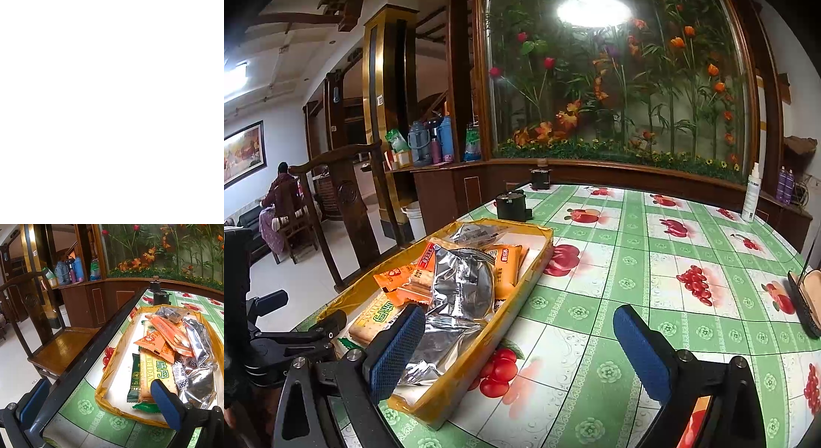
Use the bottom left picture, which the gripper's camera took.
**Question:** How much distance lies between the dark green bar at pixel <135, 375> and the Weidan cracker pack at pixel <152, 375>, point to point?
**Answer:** Between the dark green bar at pixel <135, 375> and the Weidan cracker pack at pixel <152, 375>, the distance is 3.3 cm.

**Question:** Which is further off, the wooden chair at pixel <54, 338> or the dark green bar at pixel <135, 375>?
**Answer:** Out of the wooden chair at pixel <54, 338> and the dark green bar at pixel <135, 375>, the one further from the camera is the wooden chair.

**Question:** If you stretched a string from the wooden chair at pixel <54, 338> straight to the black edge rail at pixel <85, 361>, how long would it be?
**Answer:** In the real scene, the wooden chair at pixel <54, 338> and the black edge rail at pixel <85, 361> are separated by 72.5 cm, point to point.

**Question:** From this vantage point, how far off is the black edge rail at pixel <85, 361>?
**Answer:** The depth of the black edge rail at pixel <85, 361> is 19.7 cm.

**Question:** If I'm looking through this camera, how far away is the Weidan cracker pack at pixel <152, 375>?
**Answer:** The image puts the Weidan cracker pack at pixel <152, 375> at a depth of 14.4 cm.

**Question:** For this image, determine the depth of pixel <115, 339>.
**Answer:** The scene depth at pixel <115, 339> is 23.2 cm.

